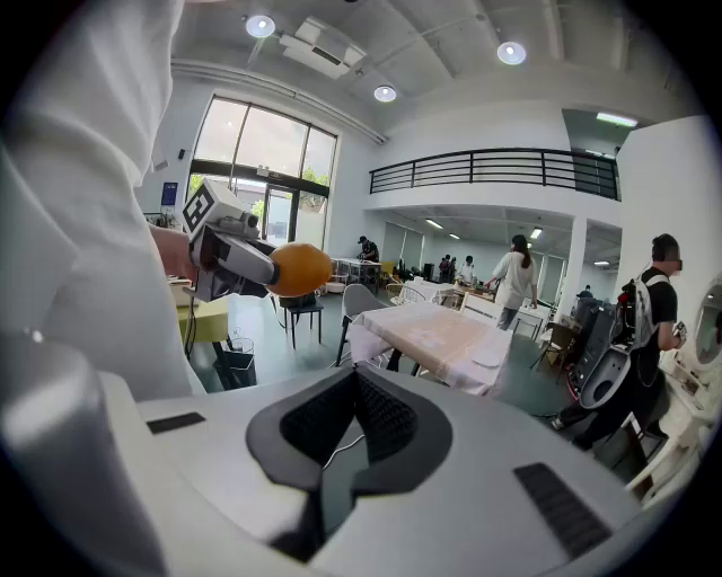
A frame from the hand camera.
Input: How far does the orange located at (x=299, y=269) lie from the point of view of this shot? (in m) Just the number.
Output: 0.18
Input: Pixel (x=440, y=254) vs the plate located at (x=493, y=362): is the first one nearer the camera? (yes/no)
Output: No.
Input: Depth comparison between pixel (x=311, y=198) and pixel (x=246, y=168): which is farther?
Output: pixel (x=311, y=198)
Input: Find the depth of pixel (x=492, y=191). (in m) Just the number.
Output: 2.71
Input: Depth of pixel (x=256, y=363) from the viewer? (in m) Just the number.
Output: 1.46
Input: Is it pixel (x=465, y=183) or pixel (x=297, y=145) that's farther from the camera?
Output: pixel (x=297, y=145)
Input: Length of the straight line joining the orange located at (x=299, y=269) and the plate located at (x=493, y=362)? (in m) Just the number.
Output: 0.80
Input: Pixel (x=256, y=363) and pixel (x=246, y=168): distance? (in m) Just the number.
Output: 4.31
